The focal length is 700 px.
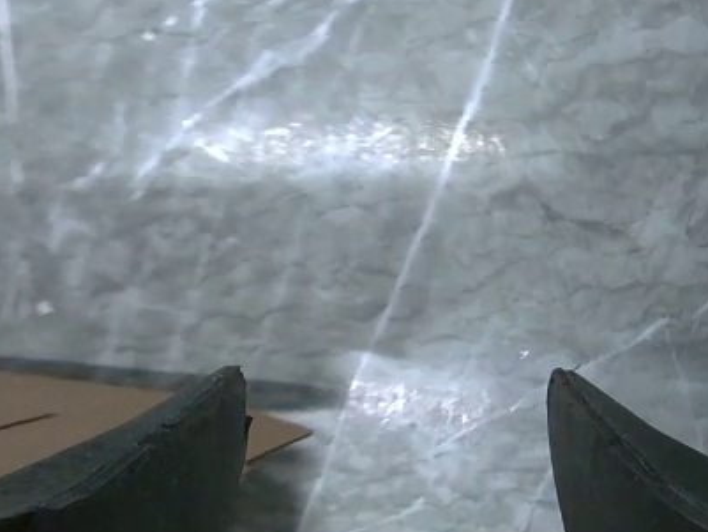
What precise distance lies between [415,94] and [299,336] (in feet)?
0.314

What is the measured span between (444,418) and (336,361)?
4.4cm

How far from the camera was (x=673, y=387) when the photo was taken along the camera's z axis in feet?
0.685

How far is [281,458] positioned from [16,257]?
0.470 feet

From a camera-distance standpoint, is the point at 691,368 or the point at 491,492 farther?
the point at 491,492

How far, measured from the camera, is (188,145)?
0.268 meters

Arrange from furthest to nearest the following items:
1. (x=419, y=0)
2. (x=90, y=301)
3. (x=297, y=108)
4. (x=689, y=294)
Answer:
(x=90, y=301) > (x=297, y=108) > (x=419, y=0) > (x=689, y=294)

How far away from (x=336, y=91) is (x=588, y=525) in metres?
0.174

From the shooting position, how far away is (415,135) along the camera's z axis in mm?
233

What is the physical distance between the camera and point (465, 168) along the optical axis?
0.228m

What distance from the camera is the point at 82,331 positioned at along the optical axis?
11.71 inches

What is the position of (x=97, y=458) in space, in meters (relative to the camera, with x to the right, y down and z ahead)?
(-0.035, 0.026, 0.096)

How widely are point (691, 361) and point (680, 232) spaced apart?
0.132 ft

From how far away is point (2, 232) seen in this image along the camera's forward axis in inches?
12.11

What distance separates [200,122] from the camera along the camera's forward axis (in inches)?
10.41

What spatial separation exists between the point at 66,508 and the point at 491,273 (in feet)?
0.559

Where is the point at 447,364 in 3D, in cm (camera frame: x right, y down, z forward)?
(3.2, 3.4, 23.7)

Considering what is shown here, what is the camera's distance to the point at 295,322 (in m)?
0.258

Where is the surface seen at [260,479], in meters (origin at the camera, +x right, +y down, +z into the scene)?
(-0.036, 0.084, 0.272)

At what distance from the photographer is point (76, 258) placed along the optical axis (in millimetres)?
294

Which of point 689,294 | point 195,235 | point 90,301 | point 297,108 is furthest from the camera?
point 90,301

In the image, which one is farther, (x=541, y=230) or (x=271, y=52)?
(x=271, y=52)
